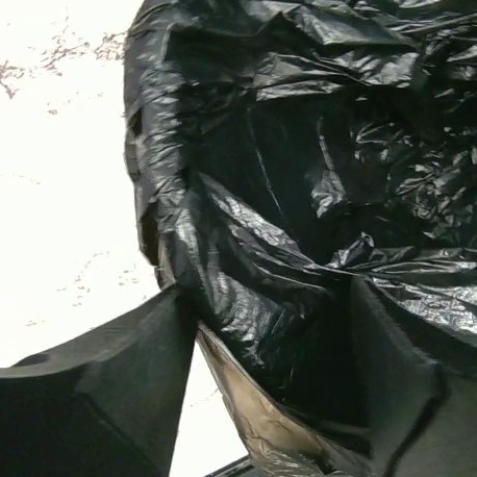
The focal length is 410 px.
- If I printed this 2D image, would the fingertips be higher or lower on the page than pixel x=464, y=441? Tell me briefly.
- In the 2D image, the fingertips appear higher than pixel x=464, y=441.
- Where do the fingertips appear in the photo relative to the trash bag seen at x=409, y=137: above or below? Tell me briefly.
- In the photo, the fingertips are below the trash bag seen at x=409, y=137.
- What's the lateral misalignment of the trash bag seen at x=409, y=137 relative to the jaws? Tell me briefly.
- Around 3 inches right.
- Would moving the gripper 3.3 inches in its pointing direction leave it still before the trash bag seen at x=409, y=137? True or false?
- True
